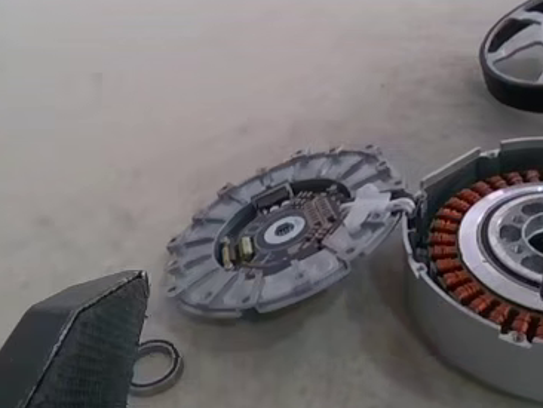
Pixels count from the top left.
Camera-to-point at (27, 187) range (cm)?
27.1 centimetres.
Note to self: check how much farther the point at (303, 25) is from the camera than the point at (285, 201). Measure in cm.
15.8 centimetres.
Checking: how far is the point at (285, 201) from the point at (327, 73) (cm)?
12.3 centimetres.
I want the one farther from the camera, the point at (327, 73) or the point at (322, 377).
The point at (327, 73).
